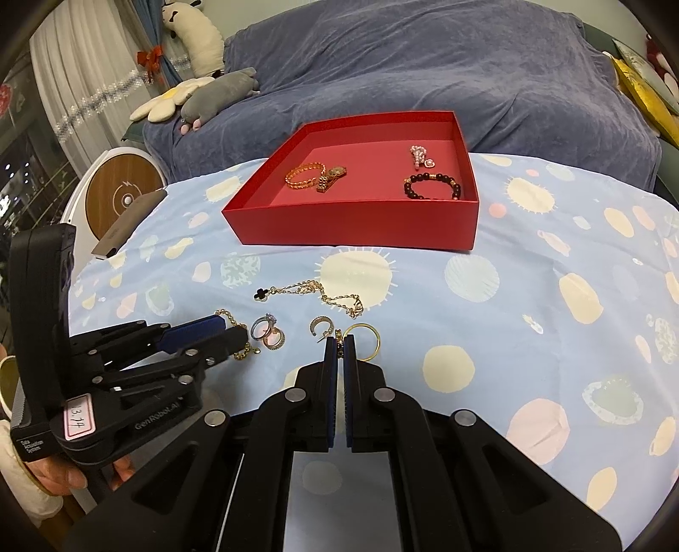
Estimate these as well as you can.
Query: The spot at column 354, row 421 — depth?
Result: 0.072 m.
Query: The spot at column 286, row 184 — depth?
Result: It's 0.345 m away.
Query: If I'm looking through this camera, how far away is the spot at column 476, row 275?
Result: Roughly 0.188 m from the viewpoint.
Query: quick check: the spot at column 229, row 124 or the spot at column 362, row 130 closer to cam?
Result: It looks like the spot at column 362, row 130 is nearer.
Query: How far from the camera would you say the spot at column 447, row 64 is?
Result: 0.698 m.
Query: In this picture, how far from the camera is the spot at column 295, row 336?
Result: Depth: 0.193 m.
